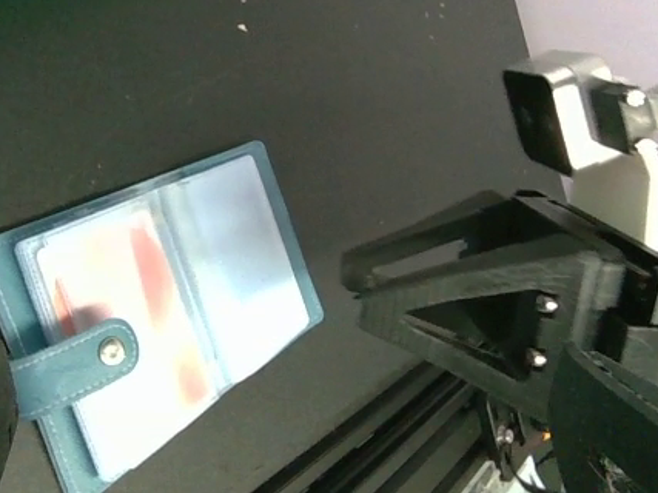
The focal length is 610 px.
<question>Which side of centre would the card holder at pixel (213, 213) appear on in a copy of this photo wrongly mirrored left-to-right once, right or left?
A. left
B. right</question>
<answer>B</answer>
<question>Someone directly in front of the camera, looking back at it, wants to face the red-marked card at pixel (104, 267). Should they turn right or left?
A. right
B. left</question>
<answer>A</answer>
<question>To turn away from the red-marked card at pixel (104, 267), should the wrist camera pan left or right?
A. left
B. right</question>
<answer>B</answer>
